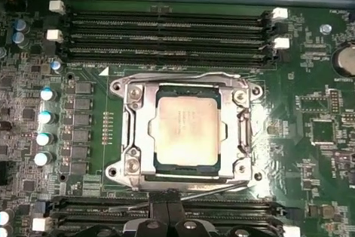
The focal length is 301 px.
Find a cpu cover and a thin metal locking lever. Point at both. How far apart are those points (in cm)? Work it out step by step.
Cpu cover: at (136, 129), depth ≈ 19.2 cm
Thin metal locking lever: at (216, 192), depth ≈ 18.9 cm
Difference in the image plane ≈ 6.4 cm
Depth difference = 19.2 − 18.9 = 0.3 cm
Total distance = √(difference in the image plane² + depth difference²) = √(6.4² + 0.3²) = 6.4 cm
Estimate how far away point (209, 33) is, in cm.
20.5
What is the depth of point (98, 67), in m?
0.204
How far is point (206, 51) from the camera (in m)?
0.207
